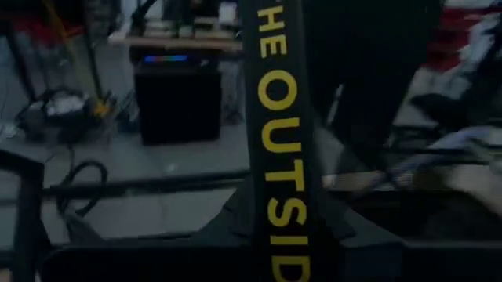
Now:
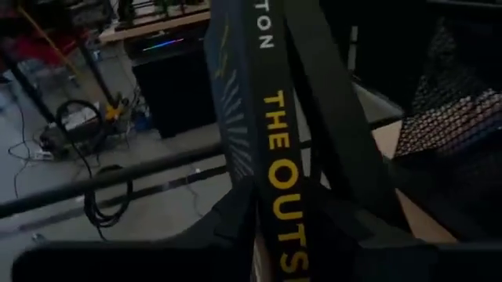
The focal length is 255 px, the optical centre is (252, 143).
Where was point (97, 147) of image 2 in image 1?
[76, 138]
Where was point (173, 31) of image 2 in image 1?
[180, 50]
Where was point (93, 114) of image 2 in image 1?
[80, 106]
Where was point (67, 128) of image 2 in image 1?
[49, 113]
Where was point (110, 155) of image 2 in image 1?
[87, 148]
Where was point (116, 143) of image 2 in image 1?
[96, 138]
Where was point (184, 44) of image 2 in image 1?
[188, 64]
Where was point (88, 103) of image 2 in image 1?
[78, 94]
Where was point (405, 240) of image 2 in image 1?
on the gripper
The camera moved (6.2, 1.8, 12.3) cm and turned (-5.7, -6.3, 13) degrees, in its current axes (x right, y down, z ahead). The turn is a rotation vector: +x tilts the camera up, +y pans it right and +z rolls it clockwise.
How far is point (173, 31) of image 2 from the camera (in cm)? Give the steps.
Same point in image 1: (180, 50)
Lens distortion: small
Without the rotation = (180, 50) rotated by (5.7, 6.3, -13) degrees = (185, 39)
Disparity in x = 185 - 173 = 12 px
Pixels from centre = 185 - 252 = -67 px
Depth = (focal length * move right - pixels from centre * move ahead) / disparity = (255 * 6.2 - (-67) * 12.3) / 12 = (1581 - (-824.1)) / 12 = 2405.1 / 12 = 200.4 cm
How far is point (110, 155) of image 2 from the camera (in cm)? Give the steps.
Same point in image 1: (87, 148)
Lens distortion: small
Without the rotation = (87, 148) rotated by (5.7, 6.3, -13) degrees = (127, 155)
Disparity in x = 127 - 110 = 17 px
Pixels from centre = 127 - 252 = -125 px
Depth = (focal length * move right - pixels from centre * move ahead) / disparity = (255 * 6.2 - (-125) * 12.3) / 17 = (1581 - (-1537.5)) / 17 = 3118.5 / 17 = 183.4 cm
